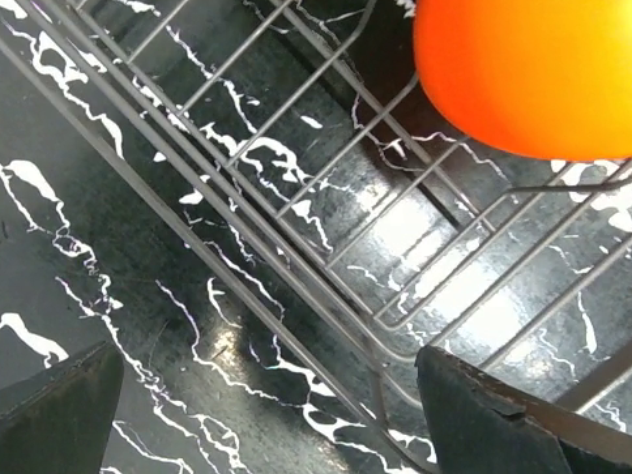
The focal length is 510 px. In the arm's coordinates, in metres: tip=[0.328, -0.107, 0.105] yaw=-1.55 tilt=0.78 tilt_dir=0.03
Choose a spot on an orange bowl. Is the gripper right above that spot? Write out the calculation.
Orange bowl: at (553, 64)
Where the gripper would land: (276, 314)
Error right in the picture ≈ 0.070 m
Error up in the picture ≈ 0.078 m
Picture right, in the arm's axes = (cos(yaw), sin(yaw)) = (cos(-1.55), sin(-1.55)) = (0.021, -1.000)
Picture up, in the arm's axes = (-sin(yaw), cos(yaw)) = (1.000, 0.021)
Move = error right · picture right + error up · picture up = 0.070 · (0.021, -1.000) + 0.078 · (1.000, 0.021) = (0.079, -0.068) m
Target = tip + move = (0.328, -0.107) + (0.079, -0.068) = (0.407, -0.175) m
Distance to move = √(0.079² + (-0.068)²) = 0.104 m
Lined up (within 0.02 m)? 0.104 ≥ 0.02, so no
